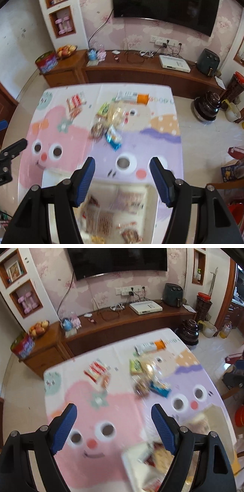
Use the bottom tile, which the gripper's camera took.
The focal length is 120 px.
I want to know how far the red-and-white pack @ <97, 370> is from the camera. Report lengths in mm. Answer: It's about 441 mm away.
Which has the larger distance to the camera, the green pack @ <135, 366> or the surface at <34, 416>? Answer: The surface at <34, 416>, I'd say.
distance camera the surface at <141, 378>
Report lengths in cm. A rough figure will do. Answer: That's 38 cm.
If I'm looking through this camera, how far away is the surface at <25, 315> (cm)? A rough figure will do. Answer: Roughly 84 cm from the viewpoint.
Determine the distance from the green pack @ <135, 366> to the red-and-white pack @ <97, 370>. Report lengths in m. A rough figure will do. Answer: Just about 0.15 m.
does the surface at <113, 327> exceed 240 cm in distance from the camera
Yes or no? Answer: No.
